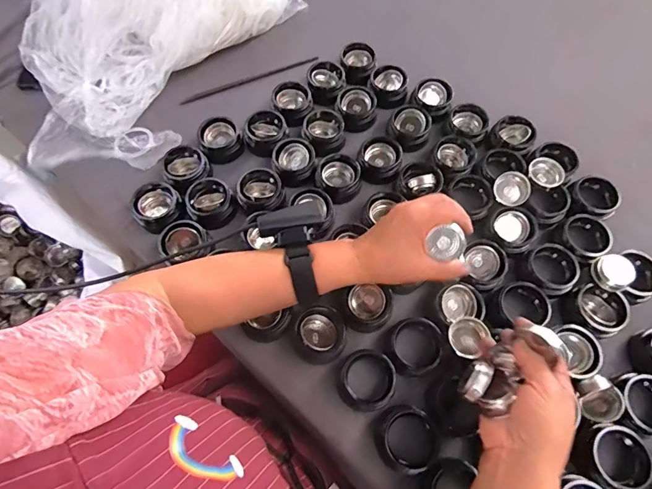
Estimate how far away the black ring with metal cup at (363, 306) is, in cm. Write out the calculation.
Edge pixels: (340, 307), (392, 307)
Real size ≈ 6.3 cm
Apparent size = 392 − 340 = 52 px
Focal length ≈ 400 px
Depth = focal length × real size ÷ apparent size = 400 × 6.3 ÷ 52 = 48.5 cm
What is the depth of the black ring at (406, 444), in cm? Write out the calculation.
Edge pixels: (406, 405), (406, 474)
Real size ≈ 7.5 cm
Apparent size = 474 − 405 = 69 px
Depth = focal length × real size ÷ apparent size = 400 × 7.5 ÷ 69 = 43.5 cm
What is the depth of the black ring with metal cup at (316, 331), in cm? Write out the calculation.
Edge pixels: (319, 306), (319, 364)
Real size ≈ 6.9 cm
Apparent size = 364 − 306 = 58 px
Depth = focal length × real size ÷ apparent size = 400 × 6.9 ÷ 58 = 47.6 cm
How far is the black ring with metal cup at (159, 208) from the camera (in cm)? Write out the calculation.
Edge pixels: (156, 182), (156, 234)
Real size ≈ 7.2 cm
Apparent size = 234 − 182 = 52 px
Depth = focal length × real size ÷ apparent size = 400 × 7.2 ÷ 52 = 55.4 cm
